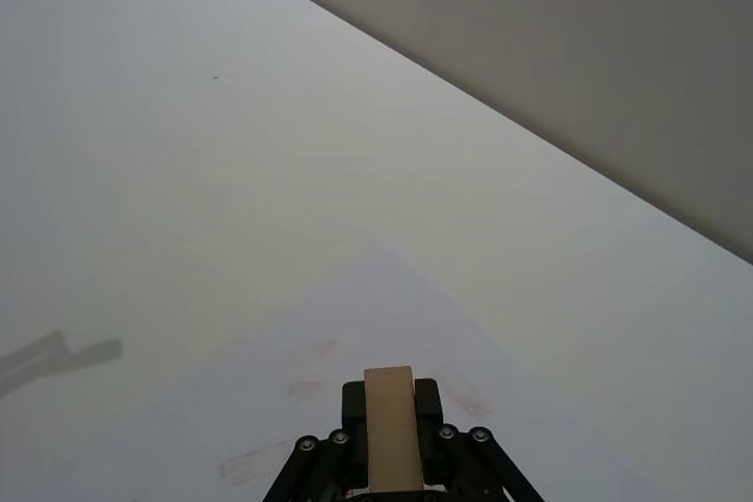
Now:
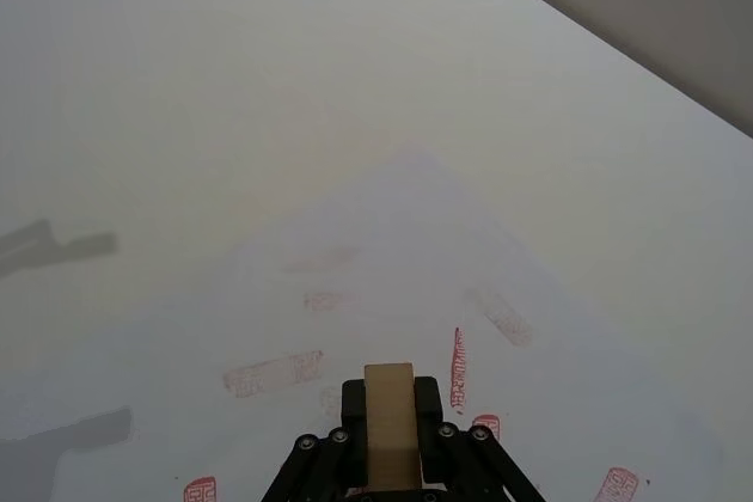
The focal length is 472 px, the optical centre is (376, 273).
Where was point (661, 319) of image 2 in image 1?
[602, 387]
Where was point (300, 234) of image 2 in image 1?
[284, 330]
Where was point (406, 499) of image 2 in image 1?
on the gripper
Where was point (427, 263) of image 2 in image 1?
[396, 350]
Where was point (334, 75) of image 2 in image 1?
[309, 185]
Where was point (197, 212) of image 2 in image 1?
[193, 315]
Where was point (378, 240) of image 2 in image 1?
[352, 332]
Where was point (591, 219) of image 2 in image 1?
[536, 301]
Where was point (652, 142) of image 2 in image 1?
[585, 229]
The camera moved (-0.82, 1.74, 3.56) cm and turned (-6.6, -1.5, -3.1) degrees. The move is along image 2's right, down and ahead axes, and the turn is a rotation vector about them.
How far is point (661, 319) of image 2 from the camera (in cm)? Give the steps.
Match in image 1: (602, 387)
Lens distortion: small
With the camera's turn undone = (602, 387) rotated by (6.6, 1.5, 3.1) degrees = (607, 344)
Shift in x = 607 - 661 = -54 px
Pixels from centre = 607 - 376 = 231 px
Depth = (focal length * move right - pixels from centre * move ahead) / shift = (472 * (-0.82) - 231 * 3.56) / (-54) = (-387.04 - 822.36) / (-54) = -1209.4 / (-54) = 22.4 cm
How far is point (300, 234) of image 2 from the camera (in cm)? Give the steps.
Match in image 1: (284, 330)
Lens distortion: small
With the camera's turn undone = (284, 330) rotated by (6.6, 1.5, 3.1) degrees = (296, 271)
Shift in y = 271 - 234 = 37 px
Pixels from centre = 271 - 273 = -2 px
Depth = (focal length * move down - pixels from centre * move ahead) / shift = (472 * 1.74 - (-2) * 3.56) / 37 = (821.28 - (-7.12)) / 37 = 828.4 / 37 = 22.4 cm
